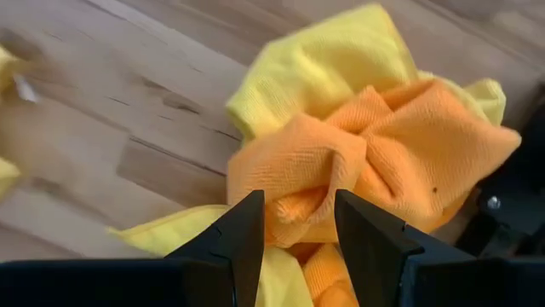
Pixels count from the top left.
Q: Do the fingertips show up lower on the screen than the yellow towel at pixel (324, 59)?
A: Yes.
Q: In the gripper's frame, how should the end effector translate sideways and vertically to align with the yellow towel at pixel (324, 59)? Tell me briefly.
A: You'd move 0.8in to the right and 2.0in up.
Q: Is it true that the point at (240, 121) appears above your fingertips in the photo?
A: Yes.
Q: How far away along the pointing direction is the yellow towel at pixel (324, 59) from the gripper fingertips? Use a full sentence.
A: The gripper's remaining advance to be level with the yellow towel at pixel (324, 59) is 4.2in.
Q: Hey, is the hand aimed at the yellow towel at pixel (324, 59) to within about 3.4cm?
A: no
